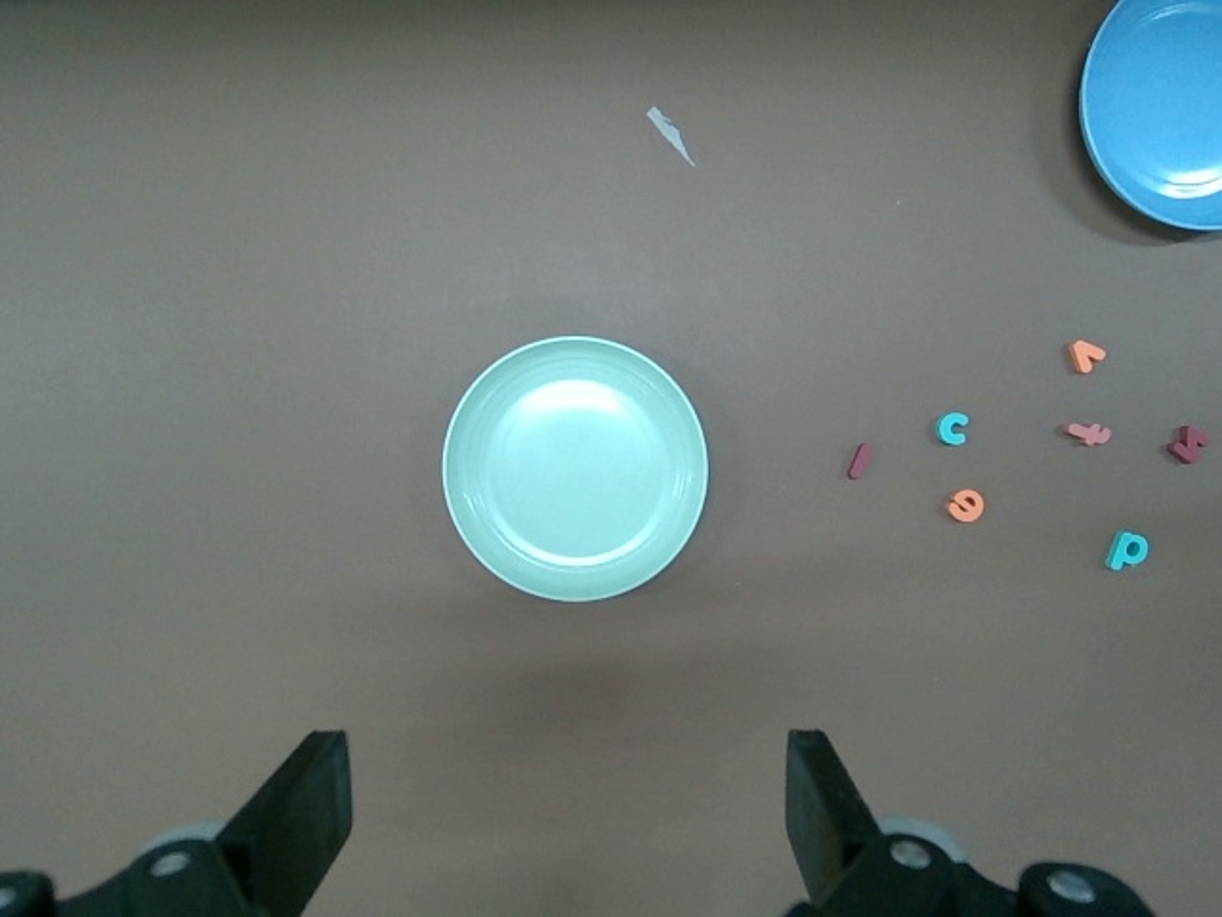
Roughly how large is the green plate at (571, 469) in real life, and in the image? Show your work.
True size ≈ 19.7 cm
Opposite edges: (443, 491), (705, 447)
Size in pixels = √((705 − 443)² + (491 − 447)²) = 266 px
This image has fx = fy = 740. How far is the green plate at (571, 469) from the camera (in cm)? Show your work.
Distance from the camera = focal length × true size ÷ size in pixels = 740 × 19.7 ÷ 266 = 54.8 cm
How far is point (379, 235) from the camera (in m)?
0.563
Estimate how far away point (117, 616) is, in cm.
57.7
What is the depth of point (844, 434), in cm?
57.5
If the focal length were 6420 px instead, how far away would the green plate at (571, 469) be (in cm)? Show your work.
Distance from the camera = focal length × true size ÷ size in pixels = 6420 × 19.7 ÷ 266 = 475.5 cm
